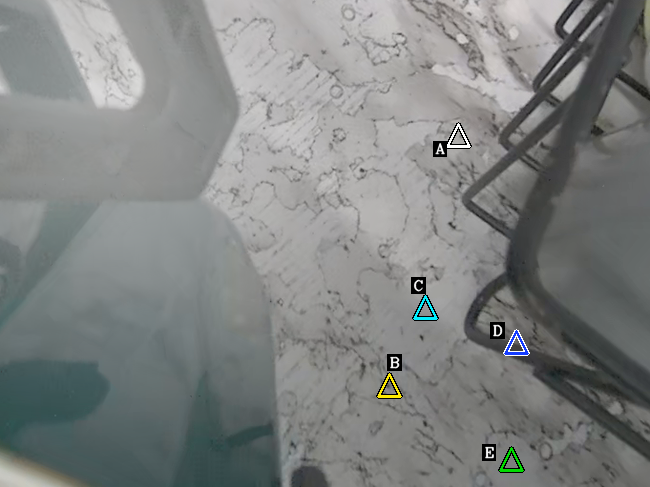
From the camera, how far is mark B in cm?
approximately 23.2 cm

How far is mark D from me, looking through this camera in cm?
approximately 24.8 cm

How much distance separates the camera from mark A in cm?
approximately 25.0 cm

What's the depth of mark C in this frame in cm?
approximately 23.9 cm

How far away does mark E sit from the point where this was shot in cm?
approximately 24.2 cm

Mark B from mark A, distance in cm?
approximately 9.1 cm

